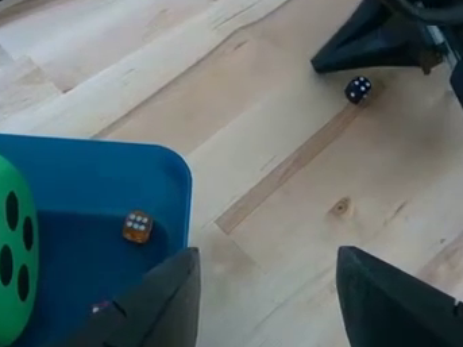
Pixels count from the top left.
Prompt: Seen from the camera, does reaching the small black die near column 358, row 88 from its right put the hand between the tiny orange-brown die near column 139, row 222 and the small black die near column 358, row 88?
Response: No

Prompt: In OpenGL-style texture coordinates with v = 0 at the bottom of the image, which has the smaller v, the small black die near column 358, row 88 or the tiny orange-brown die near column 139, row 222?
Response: The tiny orange-brown die

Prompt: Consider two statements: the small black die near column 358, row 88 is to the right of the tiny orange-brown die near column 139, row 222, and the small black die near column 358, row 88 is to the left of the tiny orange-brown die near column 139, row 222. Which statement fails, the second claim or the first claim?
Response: The second claim

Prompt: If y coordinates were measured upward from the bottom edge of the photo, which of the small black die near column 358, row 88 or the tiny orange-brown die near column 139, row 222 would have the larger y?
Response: The small black die

